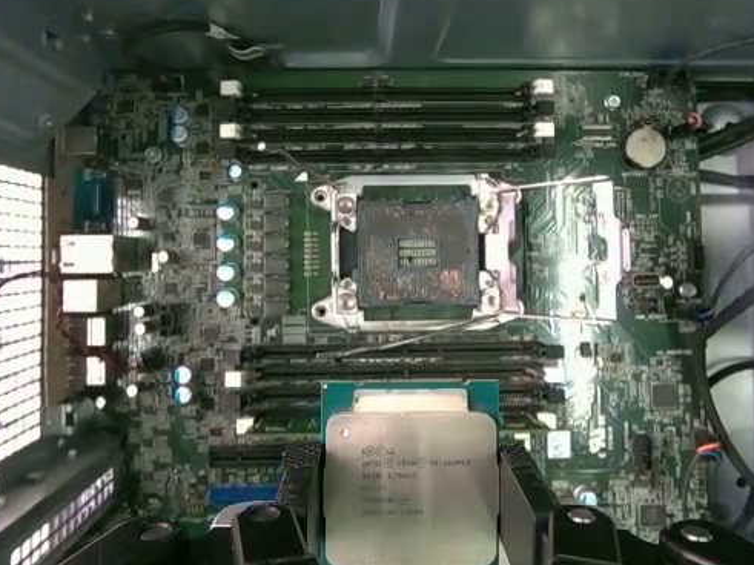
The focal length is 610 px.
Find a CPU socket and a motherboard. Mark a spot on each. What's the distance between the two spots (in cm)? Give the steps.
CPU socket: at (423, 241), depth ≈ 29.7 cm
Motherboard: at (343, 226), depth ≈ 29.7 cm
Offset in the image plane ≈ 3.9 cm
Depth offset = 29.7 - 29.7 = 0.0 cm
Total distance = sqrt(offset in the image plane^2 + depth offset^2) = sqrt(3.9^2 + 0.0^2) = 3.9 cm
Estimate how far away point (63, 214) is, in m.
0.273
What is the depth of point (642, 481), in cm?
29.7
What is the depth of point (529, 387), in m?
0.290
